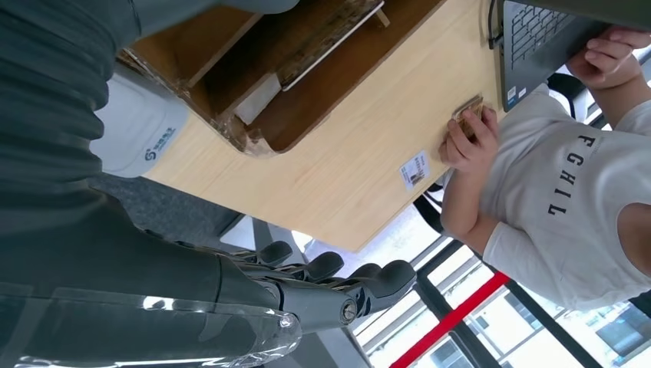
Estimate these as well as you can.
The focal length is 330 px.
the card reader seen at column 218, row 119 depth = card reader not visible
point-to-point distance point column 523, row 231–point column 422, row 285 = 121 inches
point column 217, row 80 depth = 8 inches
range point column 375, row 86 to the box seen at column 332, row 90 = 9 inches
